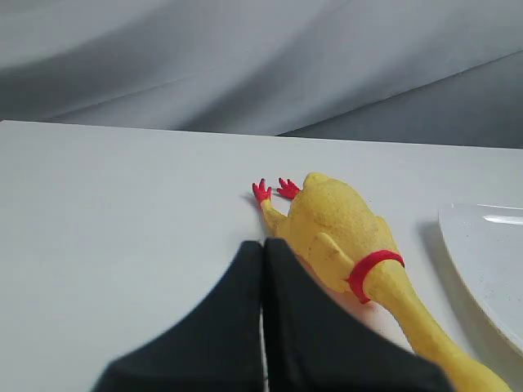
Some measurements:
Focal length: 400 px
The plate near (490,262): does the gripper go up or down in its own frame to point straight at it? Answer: down
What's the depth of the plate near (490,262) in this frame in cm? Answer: 40.8 centimetres
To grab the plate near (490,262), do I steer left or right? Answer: right
